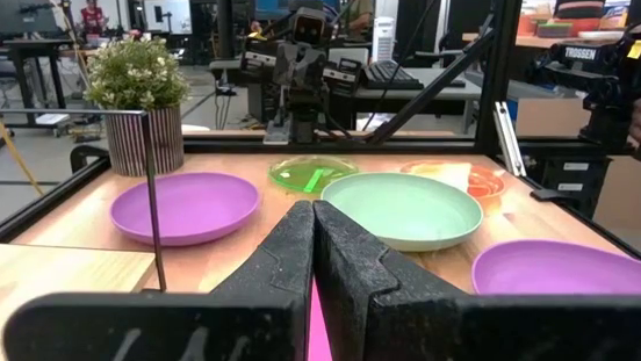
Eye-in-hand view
The magenta plate at (208,201) is the target. Which way does the mint-green plate at (422,216) have to move in the image to reach it, right or left?
left

After the gripper moves 80 centimeters in its pointing direction, are the fingertips beyond the point level with the mint-green plate at (422,216)?
Yes

